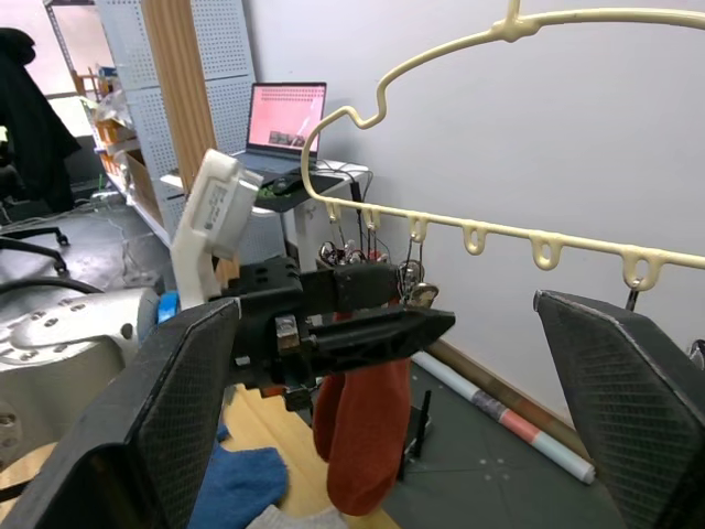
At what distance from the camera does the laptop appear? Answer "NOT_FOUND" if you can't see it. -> approx. 134.4 cm
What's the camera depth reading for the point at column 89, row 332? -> approx. 19.1 cm
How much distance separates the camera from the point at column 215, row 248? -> approx. 18.4 cm
